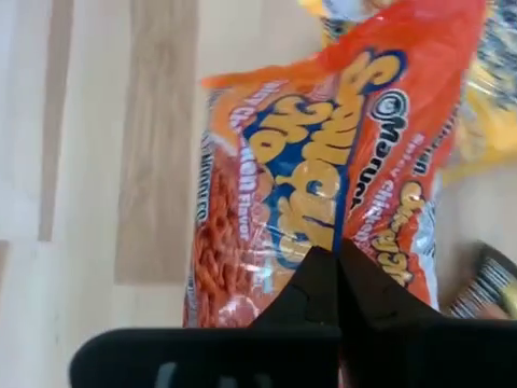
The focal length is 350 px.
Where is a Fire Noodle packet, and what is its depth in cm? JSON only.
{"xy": [326, 144], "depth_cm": 11.2}
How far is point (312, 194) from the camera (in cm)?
10.9
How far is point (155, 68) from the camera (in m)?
0.234
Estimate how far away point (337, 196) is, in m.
0.107
